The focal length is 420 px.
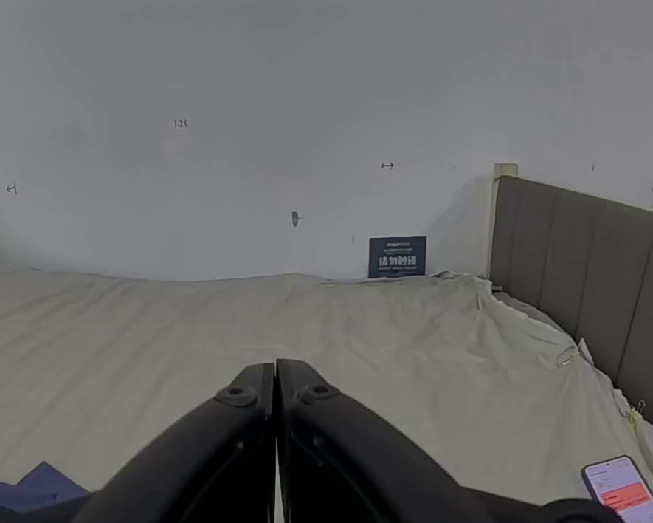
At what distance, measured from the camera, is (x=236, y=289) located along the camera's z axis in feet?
3.707

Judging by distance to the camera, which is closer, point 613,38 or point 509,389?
point 509,389

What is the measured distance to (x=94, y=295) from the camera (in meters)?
1.010

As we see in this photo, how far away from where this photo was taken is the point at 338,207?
1.224m

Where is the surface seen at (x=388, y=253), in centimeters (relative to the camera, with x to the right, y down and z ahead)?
(18.9, -2.1, 127.3)

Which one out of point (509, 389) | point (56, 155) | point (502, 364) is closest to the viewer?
point (509, 389)

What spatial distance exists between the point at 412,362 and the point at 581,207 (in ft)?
1.448

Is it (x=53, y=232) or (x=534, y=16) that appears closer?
(x=534, y=16)

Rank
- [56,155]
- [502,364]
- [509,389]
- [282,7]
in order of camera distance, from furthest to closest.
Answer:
[56,155]
[282,7]
[502,364]
[509,389]

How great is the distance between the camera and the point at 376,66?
1.110 m

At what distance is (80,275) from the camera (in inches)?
45.17

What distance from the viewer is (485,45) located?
1.105 metres

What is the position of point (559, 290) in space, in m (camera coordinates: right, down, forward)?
(0.484, 0.077, 0.798)

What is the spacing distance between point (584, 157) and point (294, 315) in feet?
3.519

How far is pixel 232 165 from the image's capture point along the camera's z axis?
1170 millimetres

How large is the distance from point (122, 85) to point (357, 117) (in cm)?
71.9

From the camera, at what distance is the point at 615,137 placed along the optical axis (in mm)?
1210

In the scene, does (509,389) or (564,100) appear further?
(564,100)

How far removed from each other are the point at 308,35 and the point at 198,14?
33.6 centimetres

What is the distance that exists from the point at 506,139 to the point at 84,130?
1.323m

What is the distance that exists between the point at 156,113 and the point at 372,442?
1243mm

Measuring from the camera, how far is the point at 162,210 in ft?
3.922

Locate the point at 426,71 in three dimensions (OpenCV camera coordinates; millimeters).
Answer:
(306, -544, 1121)
